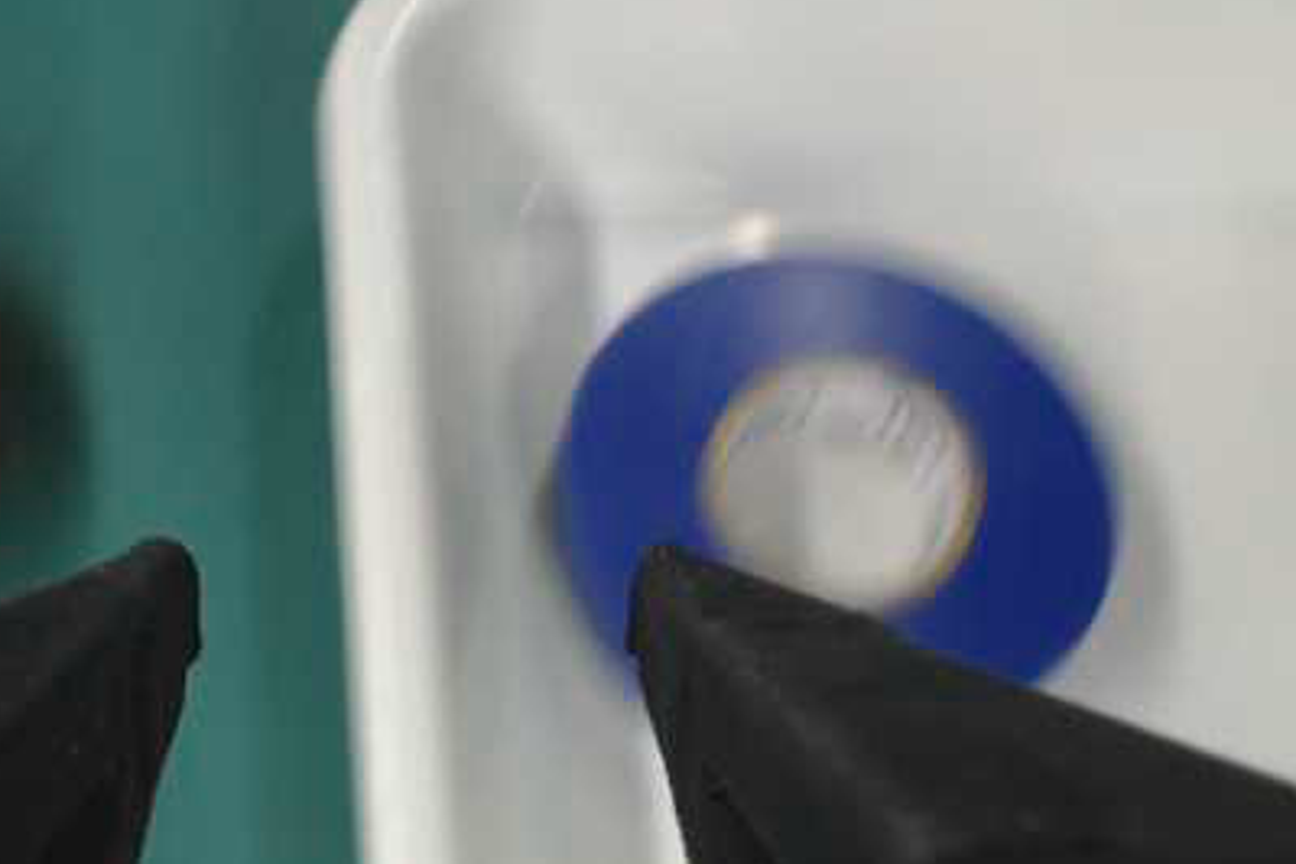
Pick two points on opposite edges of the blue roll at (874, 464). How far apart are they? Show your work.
Real size ≈ 7.4 cm
Endpoints: (563, 444), (1104, 479)
Size in the image = √((1104 − 563)² + (479 − 444)²) = 542 px
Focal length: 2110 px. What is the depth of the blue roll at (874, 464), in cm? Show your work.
Depth = focal length × real size ÷ size in the image = 2110 × 7.4 ÷ 542 = 28.8 cm
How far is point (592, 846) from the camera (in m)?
0.283
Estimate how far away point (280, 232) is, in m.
0.312
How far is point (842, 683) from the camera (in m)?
0.116
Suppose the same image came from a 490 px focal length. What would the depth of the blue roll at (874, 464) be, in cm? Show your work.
Depth = focal length × real size ÷ size in the image = 490 × 7.4 ÷ 542 = 6.7 cm
